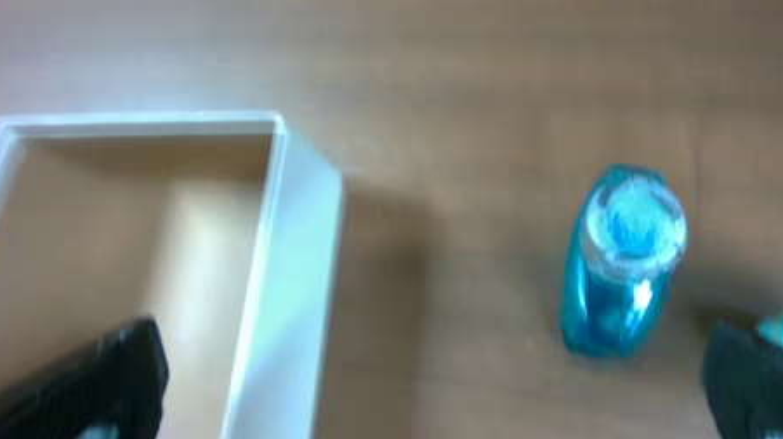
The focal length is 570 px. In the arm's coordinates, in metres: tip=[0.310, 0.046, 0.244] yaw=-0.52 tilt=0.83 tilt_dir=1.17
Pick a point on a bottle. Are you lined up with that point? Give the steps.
Bottle: at (629, 231)
Going straight down, the gripper lands at: (507, 366)
Error right in the image: about 0.048 m
Error up in the image: about 0.039 m
Image right, in the arm's axes = (cos(yaw), sin(yaw)) = (cos(-0.52), sin(-0.52)) = (0.868, -0.497)
Image up, in the arm's axes = (-sin(yaw), cos(yaw)) = (0.497, 0.868)
Move = error right * image right + error up * image up = 0.048 * (0.868, -0.497) + 0.039 * (0.497, 0.868) = (0.061, 0.010) m
Goal = tip + move = (0.310, 0.046) + (0.061, 0.010) = (0.371, 0.056) m
Length of the move = sqrt(0.061^2 + 0.010^2) = 0.062 m
Lined up (within 0.02 m)? 0.062 >= 0.02, so no
